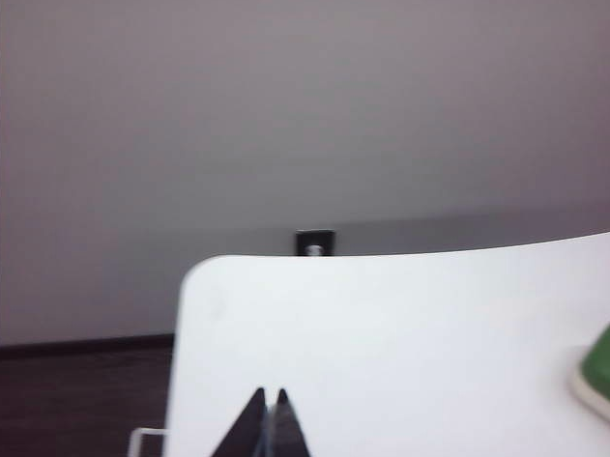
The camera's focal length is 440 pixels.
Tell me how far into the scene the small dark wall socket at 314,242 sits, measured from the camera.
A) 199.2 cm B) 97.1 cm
B)
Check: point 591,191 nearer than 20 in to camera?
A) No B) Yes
A)
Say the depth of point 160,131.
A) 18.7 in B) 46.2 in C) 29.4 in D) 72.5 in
C)
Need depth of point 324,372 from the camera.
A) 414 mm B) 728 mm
A)
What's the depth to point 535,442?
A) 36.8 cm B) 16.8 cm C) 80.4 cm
A)
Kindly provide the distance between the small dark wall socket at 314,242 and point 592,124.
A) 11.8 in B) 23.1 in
B)
